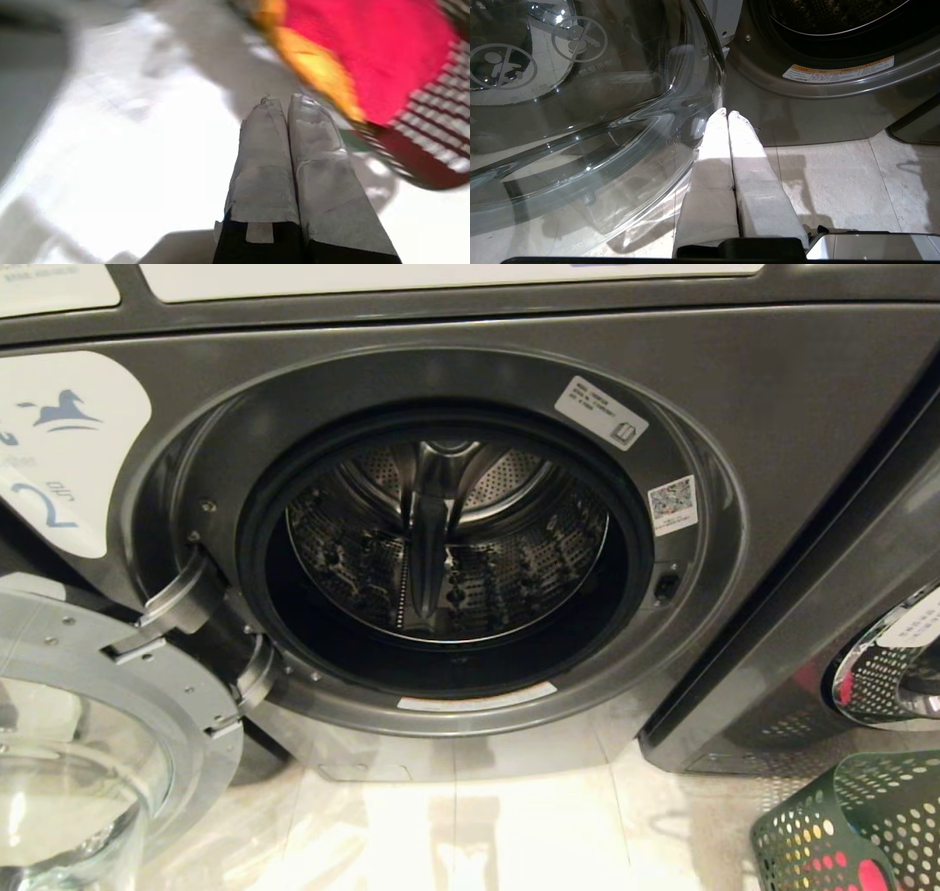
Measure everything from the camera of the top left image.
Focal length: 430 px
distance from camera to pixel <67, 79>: 627 millimeters.
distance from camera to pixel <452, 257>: 755 millimeters.
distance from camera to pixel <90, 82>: 708 millimeters.
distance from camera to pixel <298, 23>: 586 millimeters.
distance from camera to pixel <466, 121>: 497 millimeters.
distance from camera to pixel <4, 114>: 505 millimeters.
